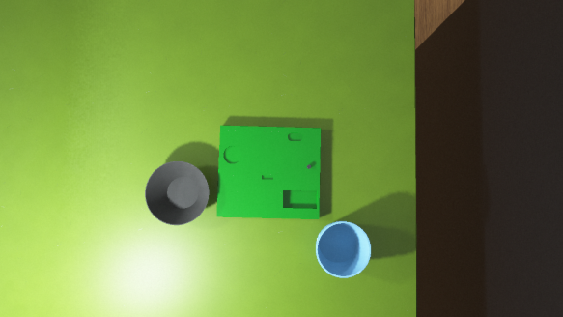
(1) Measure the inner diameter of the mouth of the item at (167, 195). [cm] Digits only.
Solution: 12.1
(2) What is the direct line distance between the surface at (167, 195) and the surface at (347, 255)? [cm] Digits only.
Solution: 38.8
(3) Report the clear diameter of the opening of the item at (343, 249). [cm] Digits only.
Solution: 9.6
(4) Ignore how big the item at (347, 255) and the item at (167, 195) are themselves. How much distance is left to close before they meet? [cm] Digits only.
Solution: 22.3
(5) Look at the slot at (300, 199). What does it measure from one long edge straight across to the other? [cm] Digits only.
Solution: 3.5
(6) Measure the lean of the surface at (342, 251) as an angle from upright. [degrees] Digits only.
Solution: 90
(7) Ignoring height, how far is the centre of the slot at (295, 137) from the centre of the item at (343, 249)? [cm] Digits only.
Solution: 23.2
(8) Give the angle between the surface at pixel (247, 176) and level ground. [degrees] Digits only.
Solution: 0
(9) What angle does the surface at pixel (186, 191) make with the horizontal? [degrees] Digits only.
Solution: 0
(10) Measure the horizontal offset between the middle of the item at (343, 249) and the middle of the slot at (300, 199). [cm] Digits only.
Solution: 11.8
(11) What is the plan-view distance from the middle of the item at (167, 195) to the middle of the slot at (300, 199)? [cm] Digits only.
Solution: 24.1
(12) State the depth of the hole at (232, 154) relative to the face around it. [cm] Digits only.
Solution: 0.5
